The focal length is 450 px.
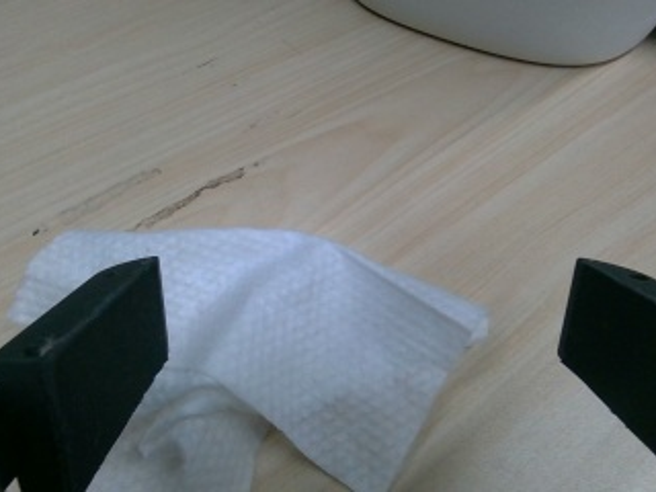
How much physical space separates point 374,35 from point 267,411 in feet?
0.683

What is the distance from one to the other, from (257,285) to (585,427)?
4.32 inches

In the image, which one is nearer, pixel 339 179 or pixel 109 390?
pixel 109 390

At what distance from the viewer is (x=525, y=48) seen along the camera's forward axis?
8.73 inches

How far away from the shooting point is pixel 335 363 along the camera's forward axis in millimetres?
140

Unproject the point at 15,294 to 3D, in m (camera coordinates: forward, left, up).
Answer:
(0.165, 0.117, -0.018)

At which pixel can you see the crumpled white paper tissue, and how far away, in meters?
(300, 339), 0.140 meters

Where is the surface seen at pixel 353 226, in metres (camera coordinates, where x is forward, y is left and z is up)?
(0.178, -0.010, 0.008)

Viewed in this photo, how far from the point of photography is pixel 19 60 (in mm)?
248

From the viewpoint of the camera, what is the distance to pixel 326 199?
185 mm

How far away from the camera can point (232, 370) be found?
0.128m

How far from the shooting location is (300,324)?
0.141 meters

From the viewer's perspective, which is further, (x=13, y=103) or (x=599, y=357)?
(x=13, y=103)

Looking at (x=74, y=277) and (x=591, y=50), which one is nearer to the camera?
(x=74, y=277)

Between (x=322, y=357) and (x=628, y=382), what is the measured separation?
0.272 ft

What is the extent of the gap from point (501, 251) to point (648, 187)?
73 mm

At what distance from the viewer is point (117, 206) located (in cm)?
18.7

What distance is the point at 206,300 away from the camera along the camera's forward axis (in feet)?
0.463
